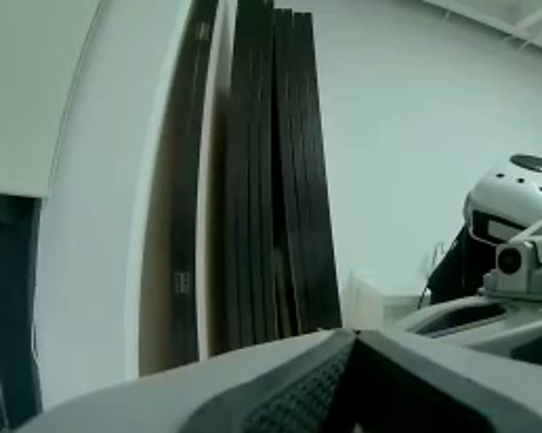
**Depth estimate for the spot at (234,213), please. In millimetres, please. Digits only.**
883

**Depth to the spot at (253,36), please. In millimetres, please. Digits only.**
901

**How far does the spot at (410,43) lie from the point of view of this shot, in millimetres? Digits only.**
1750

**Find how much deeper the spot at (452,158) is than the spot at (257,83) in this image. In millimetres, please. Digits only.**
898

